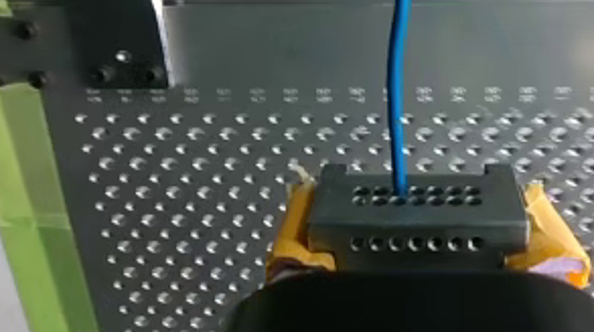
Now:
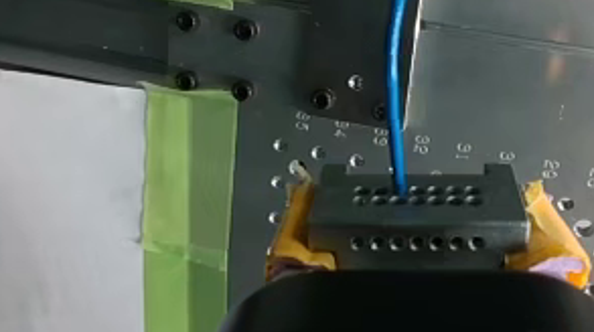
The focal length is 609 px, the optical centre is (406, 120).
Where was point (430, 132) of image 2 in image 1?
[197, 85]
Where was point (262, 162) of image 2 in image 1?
[72, 135]
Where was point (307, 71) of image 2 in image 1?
[84, 55]
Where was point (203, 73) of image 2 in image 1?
[4, 72]
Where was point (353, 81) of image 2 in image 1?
[122, 56]
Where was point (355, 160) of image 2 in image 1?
[145, 119]
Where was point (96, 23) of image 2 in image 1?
out of view
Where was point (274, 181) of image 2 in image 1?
[86, 148]
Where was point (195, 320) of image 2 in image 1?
[57, 274]
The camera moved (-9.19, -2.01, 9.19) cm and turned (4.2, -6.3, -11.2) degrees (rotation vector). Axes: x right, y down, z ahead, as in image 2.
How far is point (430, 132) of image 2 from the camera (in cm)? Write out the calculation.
Same point in image 1: (197, 85)
Lens distortion: small
Without the rotation = (197, 85) rotated by (-4.2, 6.3, 11.2) degrees = (276, 98)
Parallax in x = 276 - 430 = -154 px
Pixels from centre = 276 - 406 = -130 px
Depth = (focal length * move right - pixels from centre * move ahead) / parallax = (609 * (-9.19) - (-130) * 9.19) / (-154) = (-5596.71 - (-1194.7)) / (-154) = -4402.01 / (-154) = 28.6 cm
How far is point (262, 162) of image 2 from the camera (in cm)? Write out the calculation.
Same point in image 1: (72, 135)
Lens distortion: small
Without the rotation = (72, 135) rotated by (-4.2, 6.3, 11.2) degrees = (153, 122)
Parallax in x = 153 - 262 = -109 px
Pixels from centre = 153 - 406 = -253 px
Depth = (focal length * move right - pixels from centre * move ahead) / parallax = (609 * (-9.19) - (-253) * 9.19) / (-109) = (-5596.71 - (-2325.07)) / (-109) = -3271.64 / (-109) = 30.0 cm
